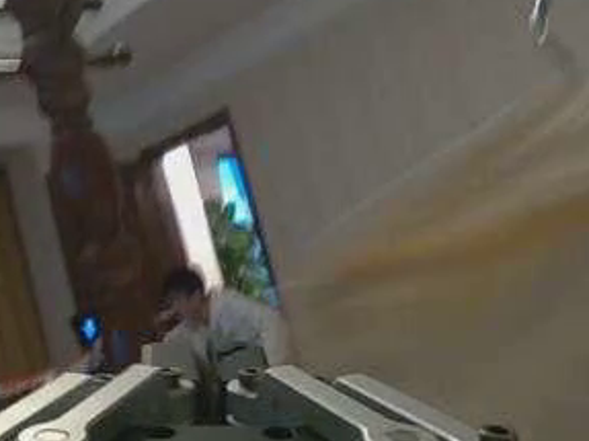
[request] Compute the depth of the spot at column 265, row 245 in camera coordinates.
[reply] 4.96 meters.
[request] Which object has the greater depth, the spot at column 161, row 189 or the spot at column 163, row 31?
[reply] The farther one is the spot at column 161, row 189.
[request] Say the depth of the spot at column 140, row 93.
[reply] Depth: 5.49 meters.
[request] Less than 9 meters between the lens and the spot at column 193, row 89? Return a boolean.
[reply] true
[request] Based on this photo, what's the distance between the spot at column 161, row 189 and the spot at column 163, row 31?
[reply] I get 1.45 meters.
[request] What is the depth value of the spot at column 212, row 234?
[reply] Depth: 5.38 meters.
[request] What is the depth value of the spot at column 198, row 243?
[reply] The spot at column 198, row 243 sits about 5.49 meters away.
